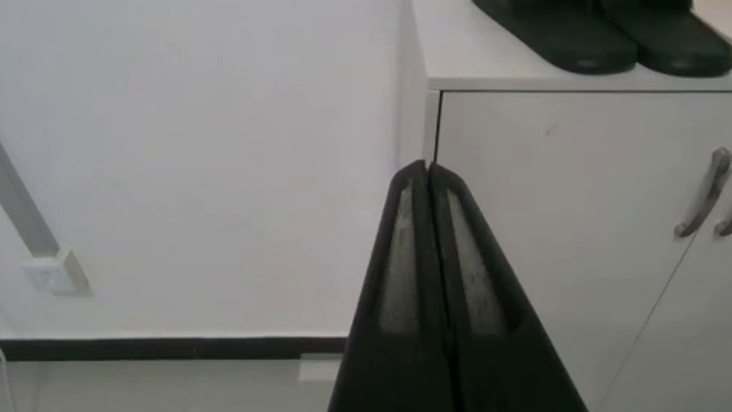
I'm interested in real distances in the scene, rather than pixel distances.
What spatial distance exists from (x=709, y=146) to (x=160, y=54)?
1.761 feet

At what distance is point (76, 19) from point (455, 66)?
44.5 centimetres

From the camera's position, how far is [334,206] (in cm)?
70.2

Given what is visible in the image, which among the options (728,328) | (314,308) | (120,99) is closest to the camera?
(728,328)

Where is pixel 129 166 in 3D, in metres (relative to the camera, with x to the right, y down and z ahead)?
(-0.307, -0.051, 0.657)

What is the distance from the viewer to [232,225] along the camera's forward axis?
2.377 ft

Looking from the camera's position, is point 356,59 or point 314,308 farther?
point 314,308

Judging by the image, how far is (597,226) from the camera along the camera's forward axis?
38.9 cm

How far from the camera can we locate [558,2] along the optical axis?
0.376 meters

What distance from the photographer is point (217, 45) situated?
55.6 cm

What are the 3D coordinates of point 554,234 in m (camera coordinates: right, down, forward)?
(0.149, 0.022, 0.392)

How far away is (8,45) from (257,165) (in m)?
0.297

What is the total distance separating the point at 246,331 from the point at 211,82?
0.473 meters

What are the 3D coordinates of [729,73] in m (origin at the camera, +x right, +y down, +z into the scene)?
(0.238, -0.087, 0.315)

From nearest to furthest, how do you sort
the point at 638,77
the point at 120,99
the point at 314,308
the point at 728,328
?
the point at 638,77 < the point at 728,328 < the point at 120,99 < the point at 314,308

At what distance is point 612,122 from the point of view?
325 millimetres

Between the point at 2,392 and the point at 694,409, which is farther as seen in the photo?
the point at 2,392

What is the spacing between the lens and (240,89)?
0.590 meters

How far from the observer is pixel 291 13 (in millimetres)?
536

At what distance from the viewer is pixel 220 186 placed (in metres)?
0.679

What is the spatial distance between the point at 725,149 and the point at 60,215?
0.778m

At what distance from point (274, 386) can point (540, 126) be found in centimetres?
72.9

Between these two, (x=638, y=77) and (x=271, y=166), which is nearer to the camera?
(x=638, y=77)
